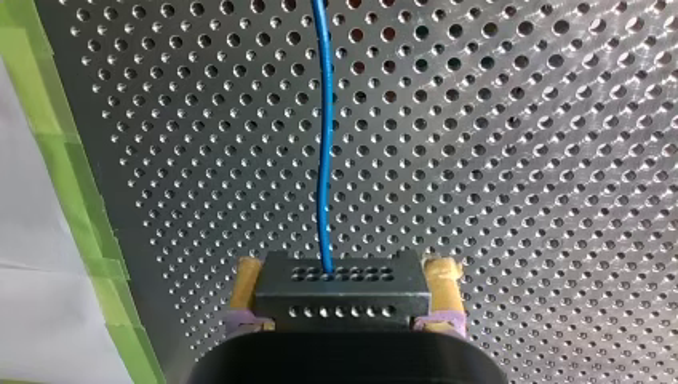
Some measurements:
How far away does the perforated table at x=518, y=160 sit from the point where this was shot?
33.4 centimeters
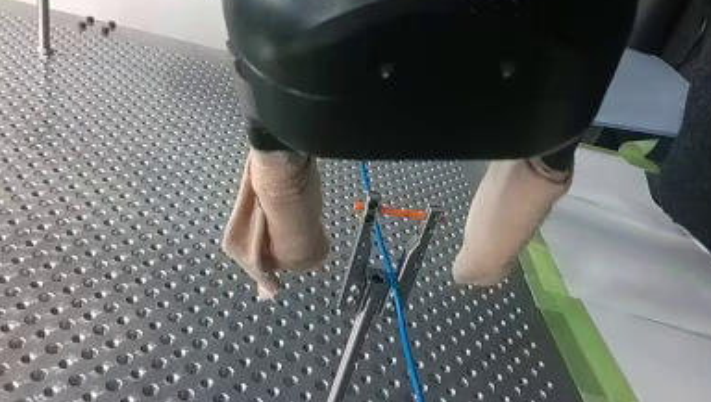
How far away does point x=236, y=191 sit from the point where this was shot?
52.6 centimeters
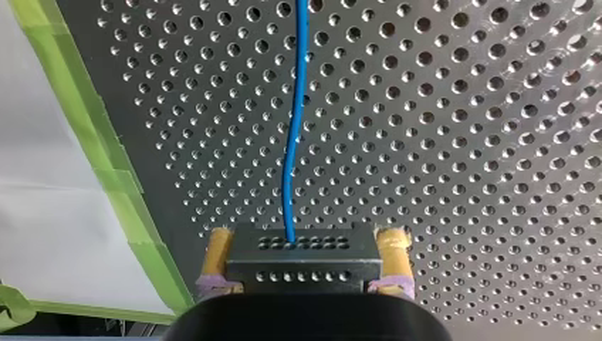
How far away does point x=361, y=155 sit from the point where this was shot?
31.1 centimeters
